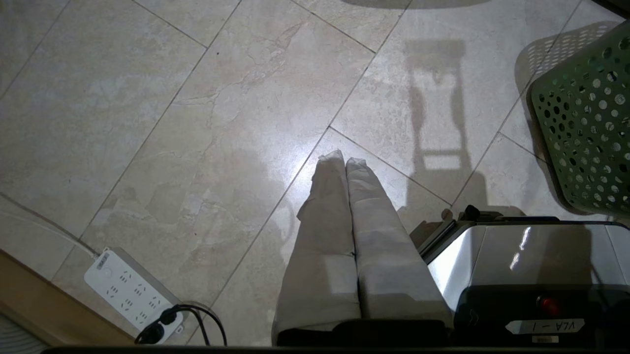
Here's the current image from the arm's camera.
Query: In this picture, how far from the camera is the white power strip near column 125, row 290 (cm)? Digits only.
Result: 68
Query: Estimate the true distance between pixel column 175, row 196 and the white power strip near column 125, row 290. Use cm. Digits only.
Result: 23
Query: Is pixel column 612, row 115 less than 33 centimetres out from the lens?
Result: No
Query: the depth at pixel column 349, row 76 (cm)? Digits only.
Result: 74
